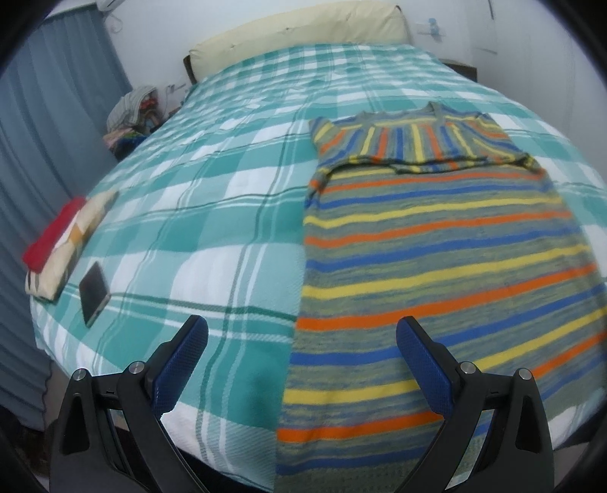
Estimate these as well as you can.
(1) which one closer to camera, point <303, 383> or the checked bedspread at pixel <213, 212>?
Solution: point <303, 383>
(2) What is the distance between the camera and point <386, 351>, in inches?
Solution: 5.5 inches
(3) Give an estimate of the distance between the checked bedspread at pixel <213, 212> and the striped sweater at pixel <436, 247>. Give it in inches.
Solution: 10.8 inches
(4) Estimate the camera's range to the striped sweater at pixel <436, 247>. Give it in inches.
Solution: 7.1 inches
